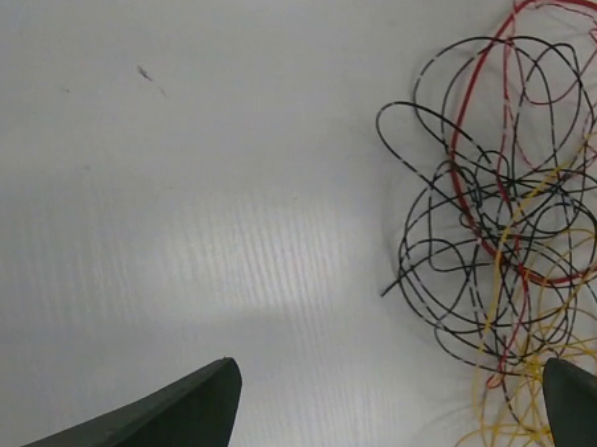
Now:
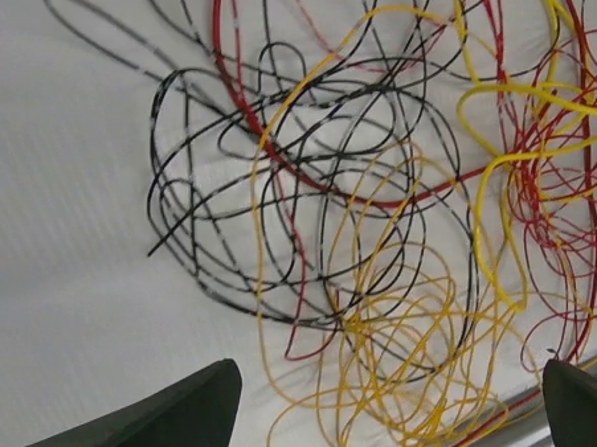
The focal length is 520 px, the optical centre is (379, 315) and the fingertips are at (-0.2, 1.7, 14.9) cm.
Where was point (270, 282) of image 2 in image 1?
[479, 323]
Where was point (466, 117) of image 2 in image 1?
out of view
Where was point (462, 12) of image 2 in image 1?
out of view
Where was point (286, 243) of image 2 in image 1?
[490, 296]
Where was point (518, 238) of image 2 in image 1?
out of view
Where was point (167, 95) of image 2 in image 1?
[415, 179]
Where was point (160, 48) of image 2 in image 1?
[417, 146]
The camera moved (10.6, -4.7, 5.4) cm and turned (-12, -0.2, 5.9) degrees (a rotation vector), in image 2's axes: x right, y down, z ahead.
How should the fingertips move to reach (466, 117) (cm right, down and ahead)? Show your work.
Match in image 1: out of view, so can't triangulate
Estimated depth ≈ 29.1 cm
Right of the camera ≈ 5.0 cm
Down from the camera ≈ -11.3 cm
From the fingertips = (right, down, depth) − fingertips = (5.0, -11.3, 29.1) − (-0.2, 1.7, 14.9) = (5.2, -13.0, 14.2) cm
Between the fingers? no
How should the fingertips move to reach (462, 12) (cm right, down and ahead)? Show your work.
Match in image 1: out of view, so can't triangulate
Estimated depth ≈ 27.5 cm
Right of the camera ≈ 4.6 cm
Down from the camera ≈ -16.4 cm
From the fingertips = (right, down, depth) − fingertips = (4.6, -16.4, 27.5) − (-0.2, 1.7, 14.9) = (4.8, -18.1, 12.6) cm
Between the fingers? no
